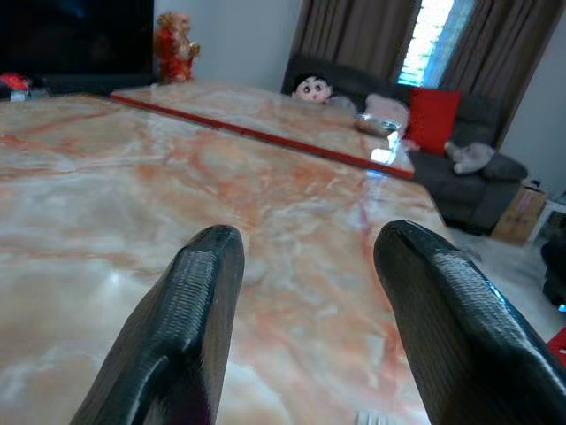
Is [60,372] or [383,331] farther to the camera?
[383,331]

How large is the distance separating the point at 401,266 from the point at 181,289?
5.2cm

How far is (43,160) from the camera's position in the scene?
0.502 metres

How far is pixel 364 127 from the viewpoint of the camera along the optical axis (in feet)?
4.080

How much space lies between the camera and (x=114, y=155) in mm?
575

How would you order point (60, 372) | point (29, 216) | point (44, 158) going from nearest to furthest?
point (60, 372)
point (29, 216)
point (44, 158)

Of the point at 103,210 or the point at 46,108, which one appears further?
the point at 46,108

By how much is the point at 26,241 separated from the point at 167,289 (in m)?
0.350

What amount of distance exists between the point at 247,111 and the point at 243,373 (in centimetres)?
98.0

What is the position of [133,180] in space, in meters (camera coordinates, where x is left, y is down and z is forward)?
(0.215, -0.044, 0.503)

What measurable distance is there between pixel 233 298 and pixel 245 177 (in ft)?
1.740

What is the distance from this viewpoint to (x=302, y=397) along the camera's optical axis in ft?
0.812

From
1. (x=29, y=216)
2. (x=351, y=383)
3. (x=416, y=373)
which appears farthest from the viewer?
(x=29, y=216)

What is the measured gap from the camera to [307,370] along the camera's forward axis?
269mm

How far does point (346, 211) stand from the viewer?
57.3 centimetres

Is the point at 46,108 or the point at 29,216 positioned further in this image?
the point at 46,108

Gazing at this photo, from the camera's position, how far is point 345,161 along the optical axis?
932 millimetres

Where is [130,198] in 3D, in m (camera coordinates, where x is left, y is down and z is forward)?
(0.197, -0.017, 0.452)

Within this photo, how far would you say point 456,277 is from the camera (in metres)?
0.067

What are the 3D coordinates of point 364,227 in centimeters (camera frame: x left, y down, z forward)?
(-11.4, 2.2, 53.4)

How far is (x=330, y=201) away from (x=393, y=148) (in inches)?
23.39

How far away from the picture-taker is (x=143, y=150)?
62.5 cm

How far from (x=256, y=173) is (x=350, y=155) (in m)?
0.357
